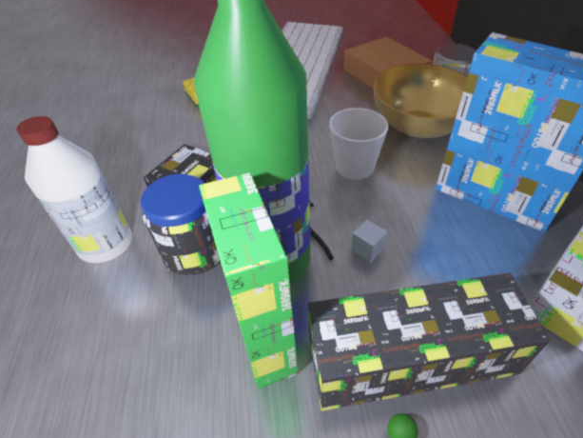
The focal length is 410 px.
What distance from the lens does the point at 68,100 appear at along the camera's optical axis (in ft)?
2.49

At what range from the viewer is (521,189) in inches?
19.00

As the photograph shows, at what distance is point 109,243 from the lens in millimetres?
492

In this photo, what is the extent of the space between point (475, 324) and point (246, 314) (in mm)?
200

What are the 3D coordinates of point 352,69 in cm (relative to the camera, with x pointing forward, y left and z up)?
(78.4, -11.9, 28.8)

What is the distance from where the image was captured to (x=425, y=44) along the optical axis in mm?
877

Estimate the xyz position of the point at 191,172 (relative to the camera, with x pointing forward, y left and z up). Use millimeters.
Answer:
(566, 134, 62)

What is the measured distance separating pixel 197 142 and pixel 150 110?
5.18 inches

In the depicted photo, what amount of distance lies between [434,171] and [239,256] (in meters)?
0.42

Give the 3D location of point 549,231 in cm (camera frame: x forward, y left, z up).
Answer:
(50.0, -33.3, -1.7)

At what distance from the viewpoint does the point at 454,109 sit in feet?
2.20

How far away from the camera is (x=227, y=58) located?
289 millimetres

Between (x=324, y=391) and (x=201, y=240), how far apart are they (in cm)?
20.4

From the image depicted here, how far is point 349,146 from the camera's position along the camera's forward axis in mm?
533

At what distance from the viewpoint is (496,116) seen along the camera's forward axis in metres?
0.45

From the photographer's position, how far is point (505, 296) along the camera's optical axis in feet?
1.18

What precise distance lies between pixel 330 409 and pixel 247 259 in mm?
197
